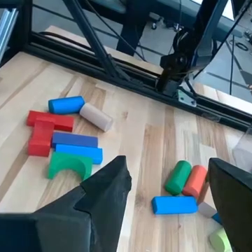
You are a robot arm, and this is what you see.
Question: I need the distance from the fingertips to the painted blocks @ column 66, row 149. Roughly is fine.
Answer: Estimated at 29 cm.

